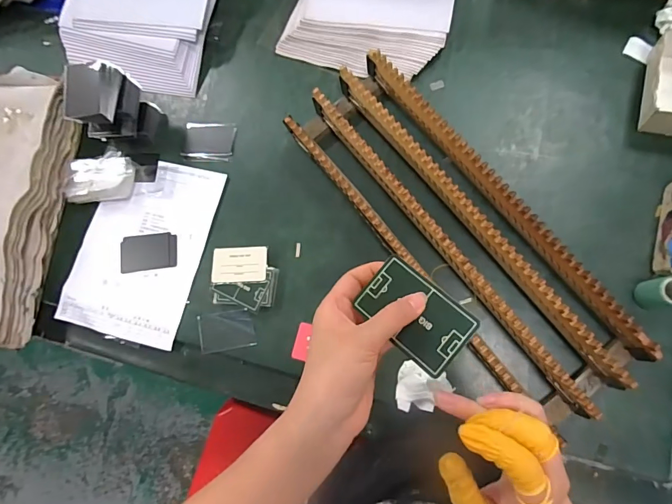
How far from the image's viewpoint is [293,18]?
71.8 cm

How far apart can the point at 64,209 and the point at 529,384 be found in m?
0.786

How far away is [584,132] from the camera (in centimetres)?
57.8

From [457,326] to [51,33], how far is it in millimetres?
949

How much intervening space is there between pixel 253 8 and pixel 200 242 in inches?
17.36

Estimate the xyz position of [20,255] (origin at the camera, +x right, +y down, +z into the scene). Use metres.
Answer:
(-0.482, 0.006, 0.667)

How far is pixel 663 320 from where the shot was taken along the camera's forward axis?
0.507m

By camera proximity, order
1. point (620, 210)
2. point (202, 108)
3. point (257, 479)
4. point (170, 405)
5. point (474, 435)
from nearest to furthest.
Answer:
point (474, 435)
point (257, 479)
point (620, 210)
point (202, 108)
point (170, 405)

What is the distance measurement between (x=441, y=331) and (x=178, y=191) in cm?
55.0

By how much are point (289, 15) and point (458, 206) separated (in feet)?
1.570

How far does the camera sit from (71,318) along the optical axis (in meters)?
0.683

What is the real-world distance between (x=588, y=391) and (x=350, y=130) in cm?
48.8

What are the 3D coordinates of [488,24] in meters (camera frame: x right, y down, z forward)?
(0.256, -0.381, 0.647)

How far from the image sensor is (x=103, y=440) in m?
1.422

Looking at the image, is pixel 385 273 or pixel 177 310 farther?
pixel 177 310

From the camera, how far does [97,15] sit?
77.6 cm

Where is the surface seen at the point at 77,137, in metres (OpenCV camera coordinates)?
(-0.444, -0.198, 0.739)

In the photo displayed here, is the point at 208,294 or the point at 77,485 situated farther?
the point at 77,485

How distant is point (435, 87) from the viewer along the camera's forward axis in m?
0.641

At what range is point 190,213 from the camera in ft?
2.235

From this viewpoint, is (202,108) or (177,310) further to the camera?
(202,108)

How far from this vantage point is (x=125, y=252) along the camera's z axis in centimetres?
68.8

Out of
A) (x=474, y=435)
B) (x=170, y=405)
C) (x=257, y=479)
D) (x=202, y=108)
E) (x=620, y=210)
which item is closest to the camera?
(x=474, y=435)
